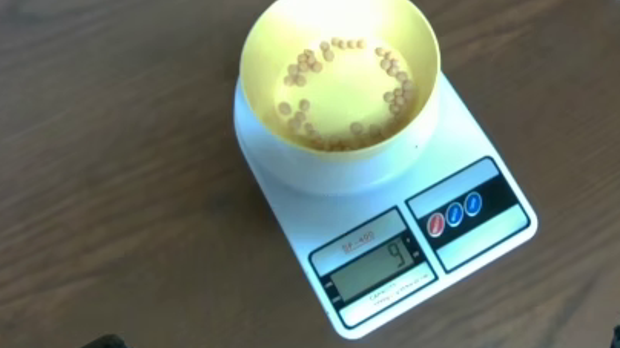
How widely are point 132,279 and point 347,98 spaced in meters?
0.194

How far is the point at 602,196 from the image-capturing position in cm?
32.6

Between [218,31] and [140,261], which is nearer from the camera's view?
[140,261]

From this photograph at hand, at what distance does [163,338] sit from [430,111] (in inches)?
9.16

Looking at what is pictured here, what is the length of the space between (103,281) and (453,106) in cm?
27.3

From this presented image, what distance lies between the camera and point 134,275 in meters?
0.362

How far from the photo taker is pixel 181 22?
0.432 metres

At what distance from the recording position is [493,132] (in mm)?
355

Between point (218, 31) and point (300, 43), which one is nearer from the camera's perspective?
point (300, 43)

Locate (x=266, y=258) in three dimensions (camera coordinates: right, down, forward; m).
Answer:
(-0.029, 0.059, 0.350)

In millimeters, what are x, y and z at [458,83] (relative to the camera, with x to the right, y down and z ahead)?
(114, -69, 373)

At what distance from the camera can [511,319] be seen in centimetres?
30.9

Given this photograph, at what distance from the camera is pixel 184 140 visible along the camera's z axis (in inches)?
15.46

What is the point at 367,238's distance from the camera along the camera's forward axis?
0.323 metres

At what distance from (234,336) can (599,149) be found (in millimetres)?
288

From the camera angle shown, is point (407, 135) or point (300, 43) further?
point (300, 43)

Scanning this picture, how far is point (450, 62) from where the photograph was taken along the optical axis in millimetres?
381
